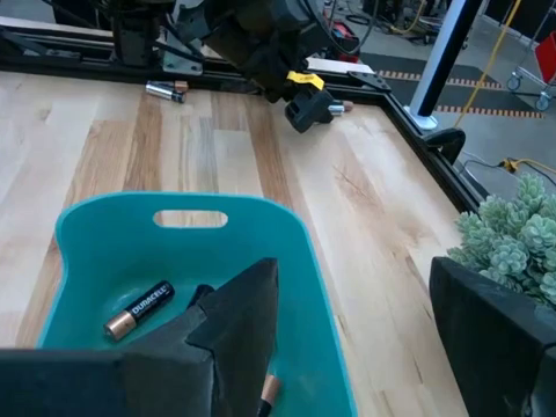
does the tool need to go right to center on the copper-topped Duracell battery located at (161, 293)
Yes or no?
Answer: No
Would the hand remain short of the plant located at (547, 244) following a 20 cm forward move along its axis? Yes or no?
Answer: No
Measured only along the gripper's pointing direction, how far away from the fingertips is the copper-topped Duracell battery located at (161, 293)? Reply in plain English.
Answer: The forward offset of the copper-topped Duracell battery located at (161, 293) from the gripper's fingertips along the tool axis is 5 in.
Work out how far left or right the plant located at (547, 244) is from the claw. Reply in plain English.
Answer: The lateral move that lines the hand up with the plant located at (547, 244) is 5 in to the right.
